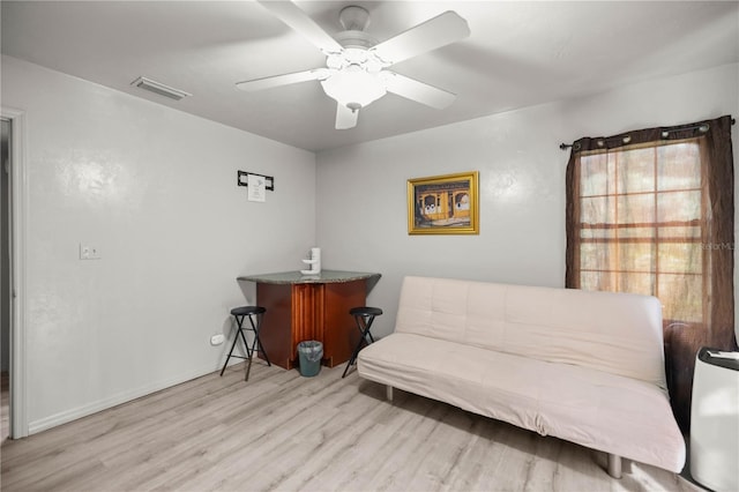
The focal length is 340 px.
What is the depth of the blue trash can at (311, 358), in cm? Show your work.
Endpoints: (310, 340), (310, 377)
True size ≈ 33.7 cm
Apparent size = 377 - 340 = 37 px
Distance = focal length · true size / apparent size = 340 · 33.7 / 37 = 309.7 cm
